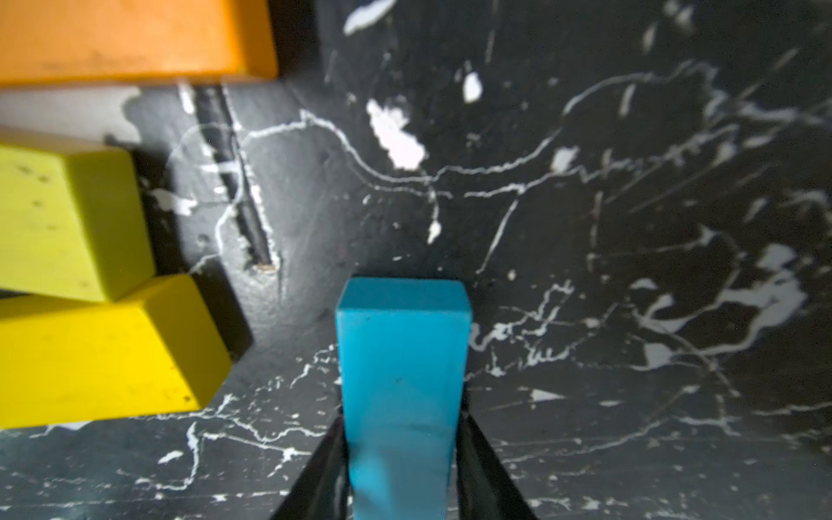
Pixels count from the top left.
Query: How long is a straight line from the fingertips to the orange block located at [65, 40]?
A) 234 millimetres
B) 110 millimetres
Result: B) 110 millimetres
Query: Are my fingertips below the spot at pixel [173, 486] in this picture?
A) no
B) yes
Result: A) no
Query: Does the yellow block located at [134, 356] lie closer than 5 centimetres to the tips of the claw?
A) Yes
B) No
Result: B) No
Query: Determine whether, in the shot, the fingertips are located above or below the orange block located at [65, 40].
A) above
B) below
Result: B) below
